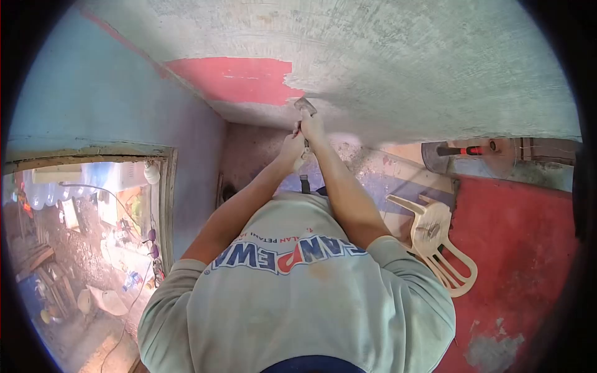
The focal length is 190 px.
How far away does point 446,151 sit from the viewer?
1237mm

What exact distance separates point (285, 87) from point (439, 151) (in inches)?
57.09

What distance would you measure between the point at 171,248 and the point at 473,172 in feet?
7.34

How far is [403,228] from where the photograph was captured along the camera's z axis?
1490mm

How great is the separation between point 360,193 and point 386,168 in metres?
1.20

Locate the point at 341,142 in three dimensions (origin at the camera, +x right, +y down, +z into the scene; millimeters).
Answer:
(329, -379, 1357)

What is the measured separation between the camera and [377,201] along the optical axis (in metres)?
1.45

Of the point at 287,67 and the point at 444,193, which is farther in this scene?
the point at 444,193

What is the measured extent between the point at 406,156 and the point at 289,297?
1.52m

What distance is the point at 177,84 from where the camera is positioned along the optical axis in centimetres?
48.6

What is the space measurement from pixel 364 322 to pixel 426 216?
1.17m

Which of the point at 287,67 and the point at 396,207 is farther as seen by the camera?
the point at 396,207

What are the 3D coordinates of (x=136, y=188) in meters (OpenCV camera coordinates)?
(-0.883, -0.030, 0.779)

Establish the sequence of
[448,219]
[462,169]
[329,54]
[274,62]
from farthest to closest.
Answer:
[462,169] → [448,219] → [274,62] → [329,54]

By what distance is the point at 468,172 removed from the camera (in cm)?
119.4

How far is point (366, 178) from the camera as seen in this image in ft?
4.62

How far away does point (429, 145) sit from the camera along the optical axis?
1.33 m

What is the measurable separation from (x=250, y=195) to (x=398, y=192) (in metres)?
1.43

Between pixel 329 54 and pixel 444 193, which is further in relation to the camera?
pixel 444 193

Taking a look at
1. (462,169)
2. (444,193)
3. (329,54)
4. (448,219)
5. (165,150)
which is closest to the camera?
(329,54)

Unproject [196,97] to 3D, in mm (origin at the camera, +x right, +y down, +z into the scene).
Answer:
(-427, -410, 656)

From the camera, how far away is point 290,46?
317 millimetres

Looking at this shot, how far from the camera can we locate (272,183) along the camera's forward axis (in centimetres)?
45.7
